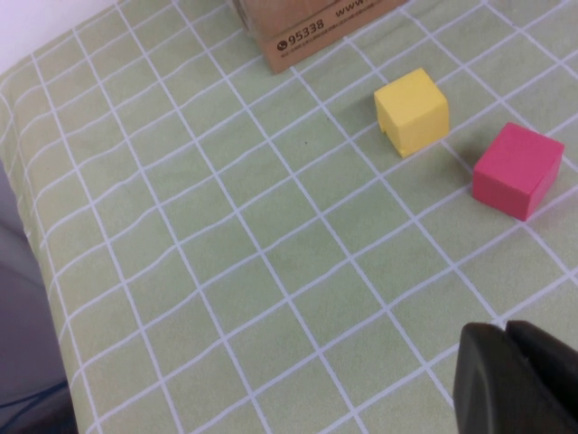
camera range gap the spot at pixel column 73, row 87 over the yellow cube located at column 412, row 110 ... 154 mm
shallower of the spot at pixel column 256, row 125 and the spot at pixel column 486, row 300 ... the spot at pixel column 486, row 300
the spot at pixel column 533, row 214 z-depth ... 326 mm
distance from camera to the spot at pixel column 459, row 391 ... 112 mm
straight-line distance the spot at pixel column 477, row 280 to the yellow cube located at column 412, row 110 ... 111 mm
